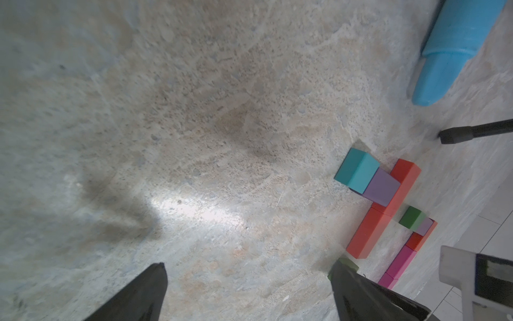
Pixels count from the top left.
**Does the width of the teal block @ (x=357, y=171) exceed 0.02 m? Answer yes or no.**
yes

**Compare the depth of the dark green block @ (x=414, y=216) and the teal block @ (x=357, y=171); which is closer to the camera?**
the teal block

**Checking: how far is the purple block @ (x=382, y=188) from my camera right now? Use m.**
0.176 m

